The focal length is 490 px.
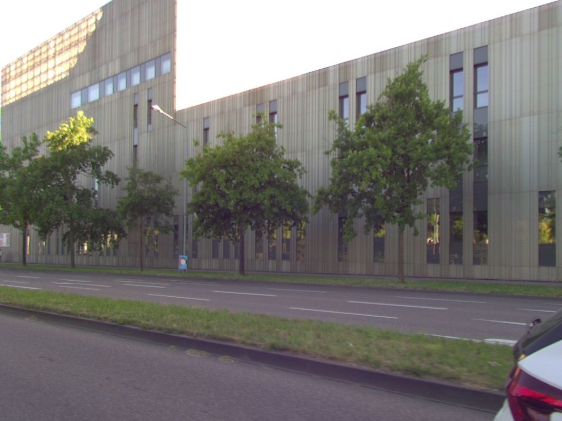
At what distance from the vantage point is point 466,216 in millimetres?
26501

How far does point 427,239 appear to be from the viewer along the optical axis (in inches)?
1095

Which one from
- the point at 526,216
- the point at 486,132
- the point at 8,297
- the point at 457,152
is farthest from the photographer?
the point at 486,132

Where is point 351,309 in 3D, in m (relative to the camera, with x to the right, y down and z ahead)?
(1.81, 2.45, 12.26)

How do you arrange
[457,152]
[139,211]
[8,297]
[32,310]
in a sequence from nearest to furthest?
[32,310]
[8,297]
[457,152]
[139,211]

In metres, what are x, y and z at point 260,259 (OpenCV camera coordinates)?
(-1.56, 3.59, 36.06)

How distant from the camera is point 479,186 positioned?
86.0 ft

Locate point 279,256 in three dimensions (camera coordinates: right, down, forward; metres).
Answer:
(-0.09, 3.24, 34.96)

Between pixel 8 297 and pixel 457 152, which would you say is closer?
pixel 8 297

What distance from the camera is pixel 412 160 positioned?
20.3 m

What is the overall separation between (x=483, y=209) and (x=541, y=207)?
2763 mm

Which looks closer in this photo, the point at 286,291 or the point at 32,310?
the point at 32,310

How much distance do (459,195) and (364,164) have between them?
9.97 meters

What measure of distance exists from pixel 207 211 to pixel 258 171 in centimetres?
370

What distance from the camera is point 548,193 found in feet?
79.0

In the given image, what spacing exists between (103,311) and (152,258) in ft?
119

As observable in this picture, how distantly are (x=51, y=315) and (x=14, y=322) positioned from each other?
829 mm

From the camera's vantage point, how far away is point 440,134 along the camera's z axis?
23.3m

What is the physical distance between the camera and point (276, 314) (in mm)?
10809

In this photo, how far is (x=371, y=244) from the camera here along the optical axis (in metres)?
30.1

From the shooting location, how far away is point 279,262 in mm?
34792

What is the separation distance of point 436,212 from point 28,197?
30.7 meters

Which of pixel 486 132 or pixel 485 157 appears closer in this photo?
pixel 486 132
